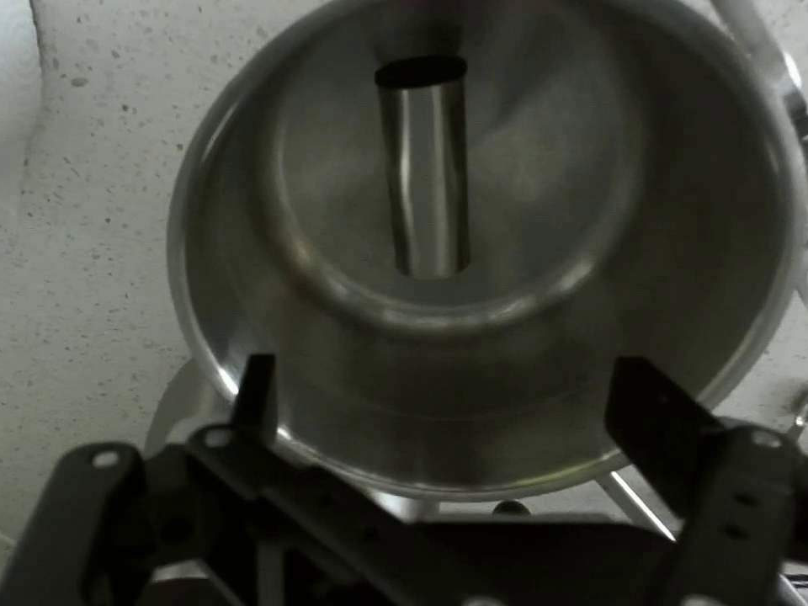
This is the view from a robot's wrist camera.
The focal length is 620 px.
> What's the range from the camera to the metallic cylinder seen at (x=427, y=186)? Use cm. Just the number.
23.4
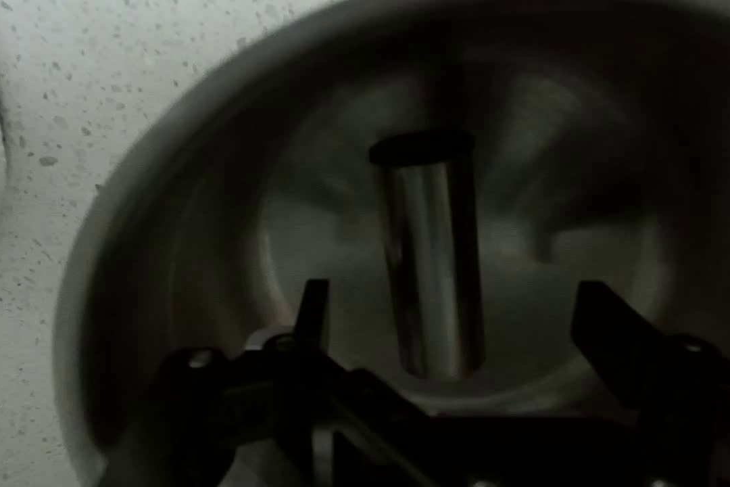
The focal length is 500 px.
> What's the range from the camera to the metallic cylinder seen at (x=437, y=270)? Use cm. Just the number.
16.0
